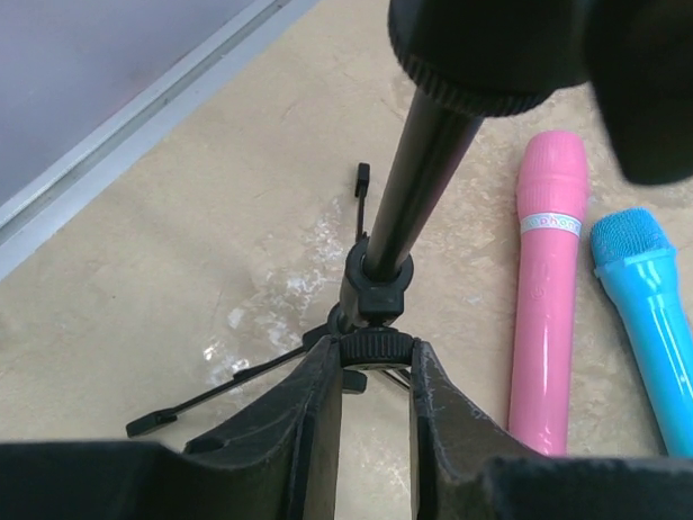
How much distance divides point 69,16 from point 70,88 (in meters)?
0.046

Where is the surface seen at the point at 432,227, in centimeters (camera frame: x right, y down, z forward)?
(5.6, -2.1, 30.9)

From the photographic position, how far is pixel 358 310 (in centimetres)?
12.8

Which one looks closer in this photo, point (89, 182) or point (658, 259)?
point (658, 259)

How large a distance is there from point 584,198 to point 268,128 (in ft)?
0.673

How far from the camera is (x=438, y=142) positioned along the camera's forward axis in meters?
0.067

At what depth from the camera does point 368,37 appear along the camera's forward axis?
351mm

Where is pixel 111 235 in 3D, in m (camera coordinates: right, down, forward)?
(-0.131, -0.014, 0.290)

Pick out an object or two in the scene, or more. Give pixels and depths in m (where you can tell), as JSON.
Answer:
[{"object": "tripod stand", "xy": [416, 180]}, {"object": "knurled knob", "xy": [375, 350], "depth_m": 0.128}]

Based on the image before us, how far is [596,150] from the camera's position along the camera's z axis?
0.340 meters

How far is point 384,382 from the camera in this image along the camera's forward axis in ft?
0.908

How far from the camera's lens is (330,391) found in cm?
11.5

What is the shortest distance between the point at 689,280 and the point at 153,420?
0.352 m

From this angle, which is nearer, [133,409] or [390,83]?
[133,409]

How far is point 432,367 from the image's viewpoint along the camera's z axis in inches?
4.37

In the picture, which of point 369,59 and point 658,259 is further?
point 369,59

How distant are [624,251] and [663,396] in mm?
88

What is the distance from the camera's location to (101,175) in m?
0.307
